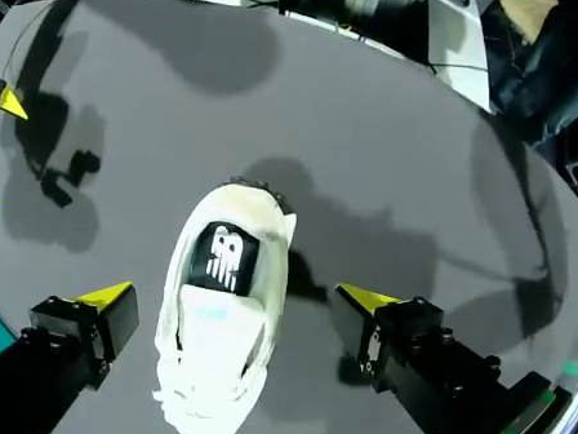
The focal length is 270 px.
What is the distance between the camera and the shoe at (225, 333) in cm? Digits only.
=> 19.1
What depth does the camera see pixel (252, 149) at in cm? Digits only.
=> 28.2
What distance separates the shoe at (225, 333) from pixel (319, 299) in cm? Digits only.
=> 11.9
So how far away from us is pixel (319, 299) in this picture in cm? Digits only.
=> 28.0
